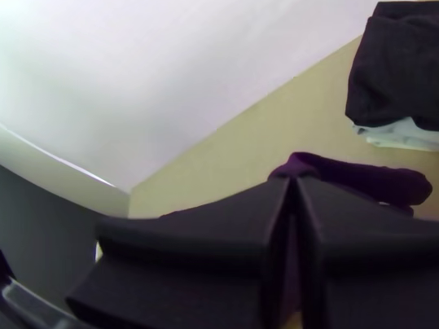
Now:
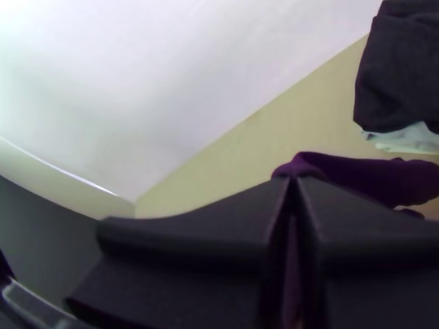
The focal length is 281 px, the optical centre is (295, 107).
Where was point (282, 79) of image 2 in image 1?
[279, 75]
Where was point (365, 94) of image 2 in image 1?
[357, 90]
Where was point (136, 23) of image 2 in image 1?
[139, 15]
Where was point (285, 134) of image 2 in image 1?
[280, 128]
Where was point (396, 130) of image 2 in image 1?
[385, 125]
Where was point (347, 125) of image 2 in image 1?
[339, 119]
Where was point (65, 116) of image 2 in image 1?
[64, 105]
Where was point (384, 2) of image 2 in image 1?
[379, 3]
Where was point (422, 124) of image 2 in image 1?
[409, 119]
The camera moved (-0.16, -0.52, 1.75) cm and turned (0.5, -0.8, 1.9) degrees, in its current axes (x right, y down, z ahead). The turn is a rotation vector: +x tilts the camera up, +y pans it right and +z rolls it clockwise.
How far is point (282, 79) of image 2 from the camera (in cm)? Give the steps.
In image 1: (279, 75)
Lens distortion: small
With the camera's turn undone = (279, 75) rotated by (-0.5, 0.8, -1.9) degrees = (282, 78)
Disparity in y = 78 - 79 = -1 px, too small to triangulate
Depth by eye ≈ 69.1 cm
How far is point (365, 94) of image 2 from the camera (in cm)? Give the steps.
In image 1: (357, 90)
Lens distortion: small
With the camera's turn undone = (357, 90) rotated by (-0.5, 0.8, -1.9) degrees = (361, 90)
Disparity in x = 361 - 365 = -4 px, too small to triangulate
Depth by eye ≈ 30.6 cm
